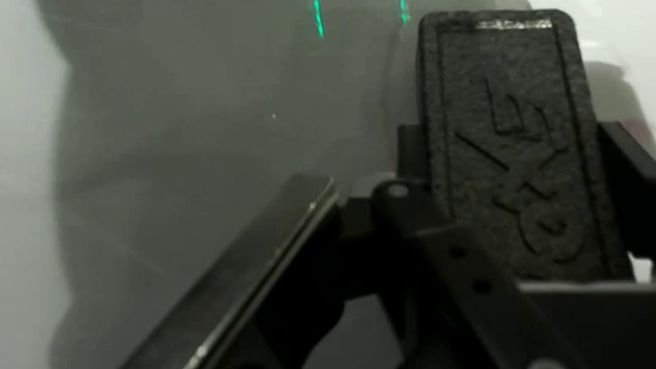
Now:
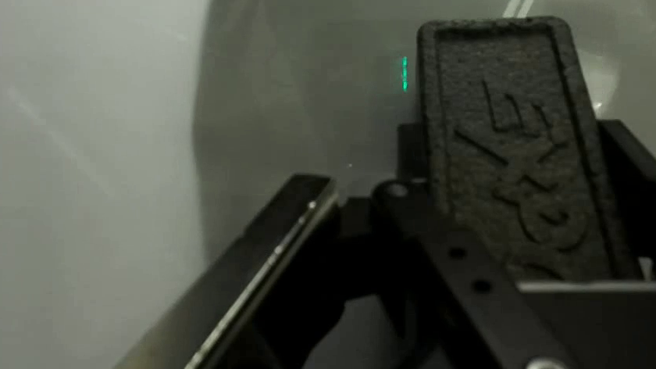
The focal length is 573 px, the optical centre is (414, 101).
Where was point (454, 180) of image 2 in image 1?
moved
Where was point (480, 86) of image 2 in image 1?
moved
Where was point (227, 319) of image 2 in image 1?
on the gripper
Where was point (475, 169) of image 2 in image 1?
moved
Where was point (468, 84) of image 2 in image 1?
moved
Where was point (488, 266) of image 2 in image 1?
on the gripper
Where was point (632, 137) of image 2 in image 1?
on the gripper
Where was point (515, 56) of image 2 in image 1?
moved
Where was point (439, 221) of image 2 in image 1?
on the gripper
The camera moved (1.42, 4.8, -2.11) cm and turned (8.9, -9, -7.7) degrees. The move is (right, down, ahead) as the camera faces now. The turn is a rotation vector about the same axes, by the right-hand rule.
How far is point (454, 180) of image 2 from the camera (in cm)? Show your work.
In image 1: it moved, so can't triangulate
Estimated depth ≈ 14.8 cm
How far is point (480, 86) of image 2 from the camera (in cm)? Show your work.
In image 1: it moved, so can't triangulate
Estimated depth ≈ 16.9 cm
